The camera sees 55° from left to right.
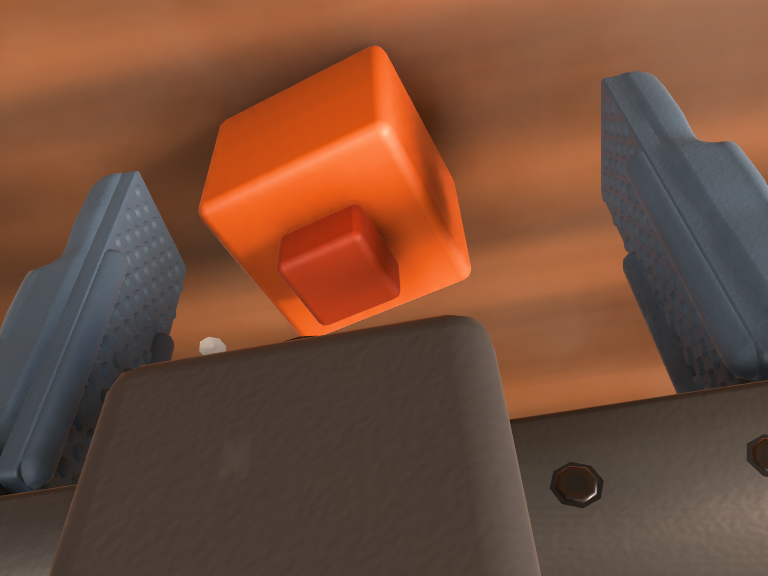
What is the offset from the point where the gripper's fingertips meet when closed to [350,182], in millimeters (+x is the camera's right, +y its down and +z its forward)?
(-5, 1, -8)

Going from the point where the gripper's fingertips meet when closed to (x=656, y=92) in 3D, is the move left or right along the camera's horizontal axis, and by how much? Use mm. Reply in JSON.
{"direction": "right", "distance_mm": 52}

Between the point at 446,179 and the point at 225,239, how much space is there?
0.06 meters

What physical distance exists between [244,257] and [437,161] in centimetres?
5.4

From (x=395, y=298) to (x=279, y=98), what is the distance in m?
0.06

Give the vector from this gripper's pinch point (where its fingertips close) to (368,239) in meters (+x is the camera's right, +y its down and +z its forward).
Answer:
(-0.001, 0.013, -0.010)

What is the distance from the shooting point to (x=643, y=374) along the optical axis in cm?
25.3

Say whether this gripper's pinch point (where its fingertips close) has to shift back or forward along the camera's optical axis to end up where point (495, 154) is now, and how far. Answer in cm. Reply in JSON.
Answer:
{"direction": "forward", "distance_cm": 3.5}

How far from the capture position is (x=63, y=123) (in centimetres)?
18.1

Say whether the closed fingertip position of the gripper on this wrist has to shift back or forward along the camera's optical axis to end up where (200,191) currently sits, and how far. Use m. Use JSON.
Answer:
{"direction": "forward", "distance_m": 0.040}

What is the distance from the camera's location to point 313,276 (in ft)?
0.49

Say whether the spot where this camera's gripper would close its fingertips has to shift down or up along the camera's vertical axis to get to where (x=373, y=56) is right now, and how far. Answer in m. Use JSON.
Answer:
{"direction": "up", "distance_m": 0.029}

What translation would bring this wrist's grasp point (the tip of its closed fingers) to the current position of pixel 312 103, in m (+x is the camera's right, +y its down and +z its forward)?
(-0.014, -0.018, 0.005)

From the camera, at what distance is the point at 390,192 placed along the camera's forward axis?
151 mm

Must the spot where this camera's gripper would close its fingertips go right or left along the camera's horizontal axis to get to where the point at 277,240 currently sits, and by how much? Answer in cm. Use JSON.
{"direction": "left", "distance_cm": 2.1}

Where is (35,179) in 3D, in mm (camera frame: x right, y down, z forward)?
(-92, -29, 192)

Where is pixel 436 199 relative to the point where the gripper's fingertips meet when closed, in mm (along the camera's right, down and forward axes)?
(13, 4, 2)

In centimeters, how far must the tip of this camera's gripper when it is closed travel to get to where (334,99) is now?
2.0

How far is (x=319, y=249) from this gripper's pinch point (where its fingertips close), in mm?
22

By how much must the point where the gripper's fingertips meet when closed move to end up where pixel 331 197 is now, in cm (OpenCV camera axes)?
(-0.9, 0.4, -0.6)
